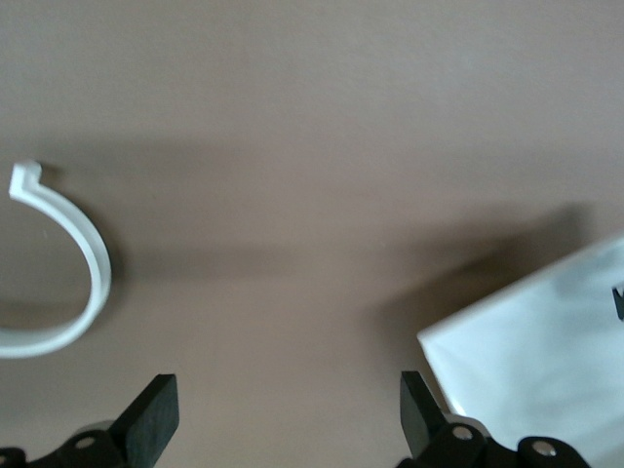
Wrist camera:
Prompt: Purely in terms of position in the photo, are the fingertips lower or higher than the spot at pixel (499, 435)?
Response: Higher.

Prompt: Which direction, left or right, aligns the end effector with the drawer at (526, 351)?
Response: Right.

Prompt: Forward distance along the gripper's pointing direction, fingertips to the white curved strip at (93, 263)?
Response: 15.9 centimetres.

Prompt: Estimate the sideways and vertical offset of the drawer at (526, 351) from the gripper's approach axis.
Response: 22.4 centimetres to the right, 7.1 centimetres down.

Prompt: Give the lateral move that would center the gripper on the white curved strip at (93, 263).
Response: 18.0 centimetres to the left.

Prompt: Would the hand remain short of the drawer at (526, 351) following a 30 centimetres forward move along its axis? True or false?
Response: False.

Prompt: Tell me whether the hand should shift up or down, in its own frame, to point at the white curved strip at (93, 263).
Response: Up.

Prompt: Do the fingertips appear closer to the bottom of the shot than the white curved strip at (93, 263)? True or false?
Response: True.

